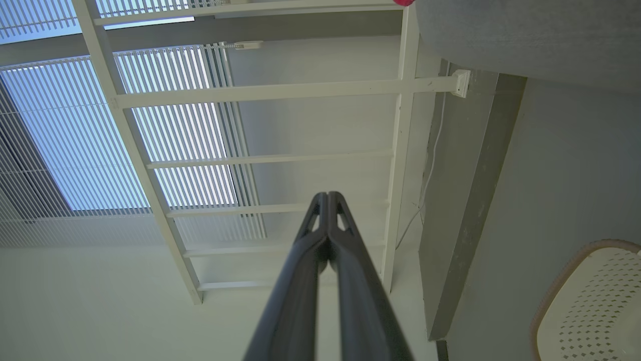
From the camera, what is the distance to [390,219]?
1.06 meters

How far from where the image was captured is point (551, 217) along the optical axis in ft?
1.58

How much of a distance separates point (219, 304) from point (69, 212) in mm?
879

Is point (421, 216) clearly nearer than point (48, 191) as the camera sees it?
Yes

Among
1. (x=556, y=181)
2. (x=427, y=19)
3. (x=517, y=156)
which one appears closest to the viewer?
(x=427, y=19)

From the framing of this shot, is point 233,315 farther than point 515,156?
Yes

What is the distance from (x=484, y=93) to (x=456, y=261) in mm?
536

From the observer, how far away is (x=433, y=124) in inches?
30.27

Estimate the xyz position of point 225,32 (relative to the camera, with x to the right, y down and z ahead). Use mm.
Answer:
(-310, -484, 785)

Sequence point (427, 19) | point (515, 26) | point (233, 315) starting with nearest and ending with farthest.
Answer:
point (515, 26) < point (427, 19) < point (233, 315)

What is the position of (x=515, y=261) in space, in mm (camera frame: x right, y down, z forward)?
(474, 197, 582)

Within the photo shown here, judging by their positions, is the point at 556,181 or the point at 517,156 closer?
the point at 556,181

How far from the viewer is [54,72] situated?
84.5 cm

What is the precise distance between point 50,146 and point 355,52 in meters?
1.33

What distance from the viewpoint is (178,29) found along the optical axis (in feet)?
2.48

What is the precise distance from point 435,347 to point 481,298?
1.516 feet

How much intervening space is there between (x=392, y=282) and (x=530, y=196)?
28.60 inches

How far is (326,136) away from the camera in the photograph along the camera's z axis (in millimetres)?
1012

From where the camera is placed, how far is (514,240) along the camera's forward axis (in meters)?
0.58

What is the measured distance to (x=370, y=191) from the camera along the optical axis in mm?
1124

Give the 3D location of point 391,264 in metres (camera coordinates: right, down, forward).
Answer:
(0.324, 0.382, 1.109)

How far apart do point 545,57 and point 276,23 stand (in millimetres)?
797

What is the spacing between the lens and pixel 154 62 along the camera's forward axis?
32.01 inches
